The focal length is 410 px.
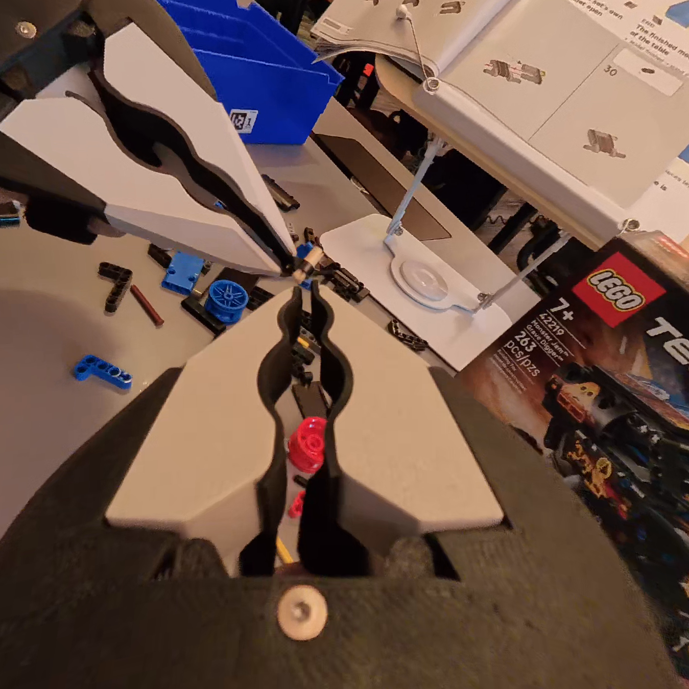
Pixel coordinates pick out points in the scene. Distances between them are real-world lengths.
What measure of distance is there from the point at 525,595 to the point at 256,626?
3.6 cm

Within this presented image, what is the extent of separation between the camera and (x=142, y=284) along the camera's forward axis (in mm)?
298

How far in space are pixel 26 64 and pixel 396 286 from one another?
368 millimetres

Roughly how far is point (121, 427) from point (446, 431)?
62 mm

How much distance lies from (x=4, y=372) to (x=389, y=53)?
381 millimetres

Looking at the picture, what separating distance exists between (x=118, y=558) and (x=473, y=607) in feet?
0.156

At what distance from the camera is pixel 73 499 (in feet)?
0.208

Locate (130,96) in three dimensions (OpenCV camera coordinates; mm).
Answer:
(-76, -88, 135)

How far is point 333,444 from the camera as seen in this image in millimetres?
77

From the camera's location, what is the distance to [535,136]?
0.342 meters

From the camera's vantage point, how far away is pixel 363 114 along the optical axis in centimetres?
234.4

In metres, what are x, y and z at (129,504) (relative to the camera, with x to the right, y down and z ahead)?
(-0.034, 0.025, 0.064)

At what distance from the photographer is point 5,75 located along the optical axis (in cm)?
12.1

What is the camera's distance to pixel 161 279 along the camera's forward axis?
31.2 cm

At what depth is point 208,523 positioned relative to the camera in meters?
0.063

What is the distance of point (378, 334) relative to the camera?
10.8cm

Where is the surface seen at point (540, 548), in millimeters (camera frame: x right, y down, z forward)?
(28, 29, 65)
